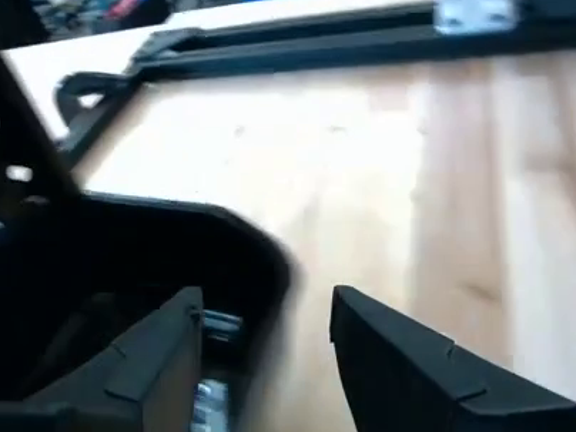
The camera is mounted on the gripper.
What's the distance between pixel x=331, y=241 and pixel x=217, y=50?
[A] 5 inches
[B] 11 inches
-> B
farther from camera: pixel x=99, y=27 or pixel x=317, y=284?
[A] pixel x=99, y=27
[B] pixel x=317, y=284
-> A
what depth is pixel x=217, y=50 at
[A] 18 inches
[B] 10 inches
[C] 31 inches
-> A
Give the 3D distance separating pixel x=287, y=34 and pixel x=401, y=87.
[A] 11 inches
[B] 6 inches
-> B
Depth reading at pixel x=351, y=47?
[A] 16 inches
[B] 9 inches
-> A
